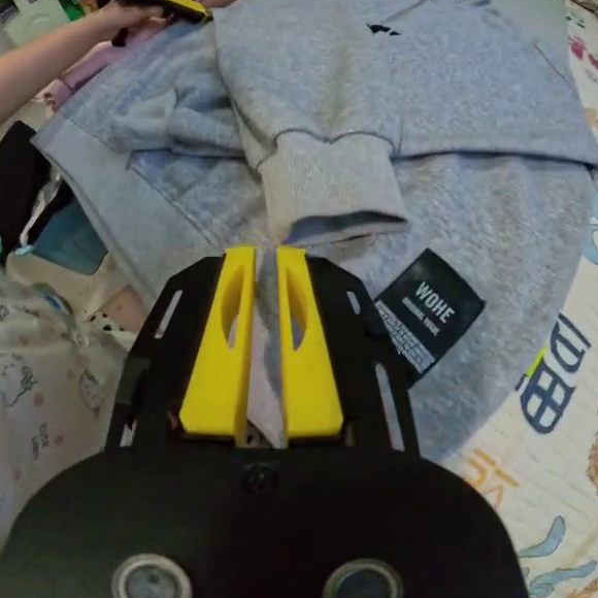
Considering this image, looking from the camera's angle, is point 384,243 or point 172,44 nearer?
point 384,243

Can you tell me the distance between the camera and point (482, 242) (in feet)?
0.618

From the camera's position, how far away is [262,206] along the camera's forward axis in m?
0.210

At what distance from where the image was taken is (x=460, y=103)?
0.222 m

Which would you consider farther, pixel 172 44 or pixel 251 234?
pixel 172 44

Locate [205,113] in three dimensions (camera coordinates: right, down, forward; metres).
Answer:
(-0.089, -0.180, 0.239)

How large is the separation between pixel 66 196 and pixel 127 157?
515 millimetres

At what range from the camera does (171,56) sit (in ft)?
0.980

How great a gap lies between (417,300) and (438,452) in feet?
0.326

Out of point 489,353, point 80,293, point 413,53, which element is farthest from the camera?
point 80,293

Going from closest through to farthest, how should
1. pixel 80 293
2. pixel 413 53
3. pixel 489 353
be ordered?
pixel 489 353, pixel 413 53, pixel 80 293

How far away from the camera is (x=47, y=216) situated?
53.1 cm

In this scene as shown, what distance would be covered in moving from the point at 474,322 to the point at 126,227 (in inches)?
11.33

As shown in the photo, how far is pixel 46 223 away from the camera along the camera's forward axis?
539 mm

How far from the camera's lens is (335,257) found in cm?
19.4

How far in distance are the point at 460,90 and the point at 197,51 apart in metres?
0.343

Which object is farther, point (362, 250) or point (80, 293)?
point (80, 293)

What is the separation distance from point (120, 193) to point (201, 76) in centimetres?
15.8

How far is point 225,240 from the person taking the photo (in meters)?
0.207

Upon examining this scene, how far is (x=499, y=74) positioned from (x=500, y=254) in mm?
253

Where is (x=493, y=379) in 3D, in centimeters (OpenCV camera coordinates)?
(12.8, 5.6, 16.9)

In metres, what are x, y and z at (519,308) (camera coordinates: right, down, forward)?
(0.153, 0.012, 0.173)

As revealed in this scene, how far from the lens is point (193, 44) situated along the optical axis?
0.301 m
